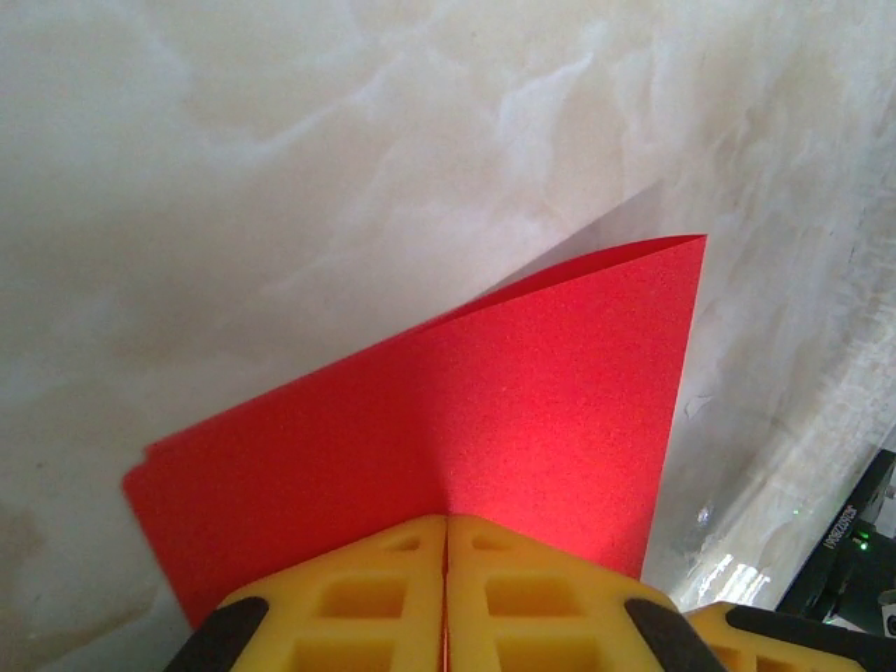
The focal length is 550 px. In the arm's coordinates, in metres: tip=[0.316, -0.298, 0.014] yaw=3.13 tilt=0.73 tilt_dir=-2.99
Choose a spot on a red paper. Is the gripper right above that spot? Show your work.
Red paper: at (518, 412)
Where the gripper would land: (441, 539)
Gap right in the image ≈ 0.015 m
Gap up in the image ≈ 0.020 m
Image right, in the arm's axes = (cos(yaw), sin(yaw)) = (cos(3.13), sin(3.13)) = (-1.000, 0.012)
Image up, in the arm's axes = (-sin(yaw), cos(yaw)) = (-0.012, -1.000)
Move = gap right × image right + gap up × image up = 0.015 × (-1.000, 0.012) + 0.020 × (-0.012, -1.000) = (-0.015, -0.020) m
Goal = tip + move = (0.316, -0.298) + (-0.015, -0.020) = (0.301, -0.318) m
Distance to move = √((-0.015)² + (-0.020)²) = 0.025 m
Lined up (within 0.02 m)? 0.025 ≥ 0.02, so no
